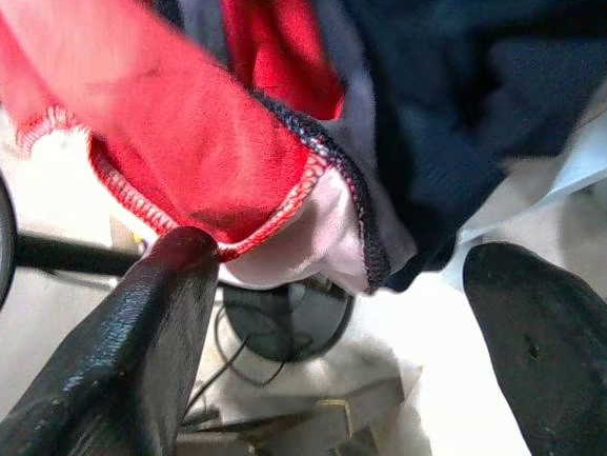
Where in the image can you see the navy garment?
[469, 102]

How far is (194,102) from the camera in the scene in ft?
0.292

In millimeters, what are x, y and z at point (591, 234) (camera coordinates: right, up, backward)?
(432, -10, -619)

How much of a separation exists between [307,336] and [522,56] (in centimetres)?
69.9

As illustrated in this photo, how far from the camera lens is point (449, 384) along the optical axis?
0.685 metres

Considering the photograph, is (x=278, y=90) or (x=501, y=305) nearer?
(x=501, y=305)

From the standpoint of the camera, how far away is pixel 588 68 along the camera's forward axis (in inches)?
4.99

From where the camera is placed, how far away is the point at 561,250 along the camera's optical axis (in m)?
0.635

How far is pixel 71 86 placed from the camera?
102 mm

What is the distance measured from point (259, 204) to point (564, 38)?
10.8 cm

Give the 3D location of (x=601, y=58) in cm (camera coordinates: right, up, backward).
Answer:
(9.1, 5.2, -12.6)

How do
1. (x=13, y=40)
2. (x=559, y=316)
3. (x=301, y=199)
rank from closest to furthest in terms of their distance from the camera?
(x=559, y=316)
(x=301, y=199)
(x=13, y=40)

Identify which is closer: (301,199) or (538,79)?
(301,199)

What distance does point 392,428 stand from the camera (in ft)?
2.355

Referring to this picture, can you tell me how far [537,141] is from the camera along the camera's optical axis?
13.3 cm

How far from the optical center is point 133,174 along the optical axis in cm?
11.5

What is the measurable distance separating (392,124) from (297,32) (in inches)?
1.55

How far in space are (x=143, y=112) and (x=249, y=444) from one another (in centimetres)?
37.6
